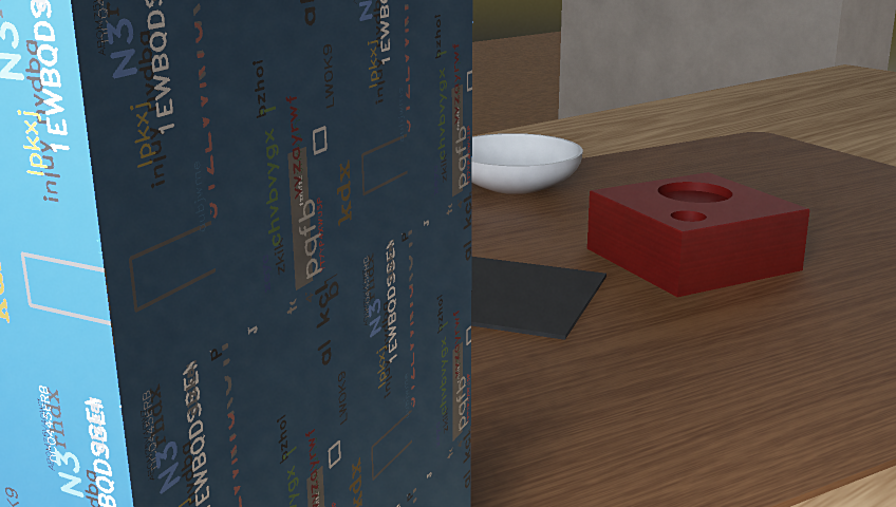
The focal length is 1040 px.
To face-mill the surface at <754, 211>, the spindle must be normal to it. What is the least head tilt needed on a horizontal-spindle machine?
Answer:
90°.
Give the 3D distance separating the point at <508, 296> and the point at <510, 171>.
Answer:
150mm.
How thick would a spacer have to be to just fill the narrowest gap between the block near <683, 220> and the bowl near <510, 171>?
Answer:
79mm.
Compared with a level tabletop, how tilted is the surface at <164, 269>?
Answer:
90°.
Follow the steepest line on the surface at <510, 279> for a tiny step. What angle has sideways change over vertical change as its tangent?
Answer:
90°.
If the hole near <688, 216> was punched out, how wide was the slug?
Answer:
17mm.
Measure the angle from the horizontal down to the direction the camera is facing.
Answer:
20°.
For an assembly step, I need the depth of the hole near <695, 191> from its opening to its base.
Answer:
5mm.
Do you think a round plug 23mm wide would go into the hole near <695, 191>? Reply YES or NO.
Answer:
YES.
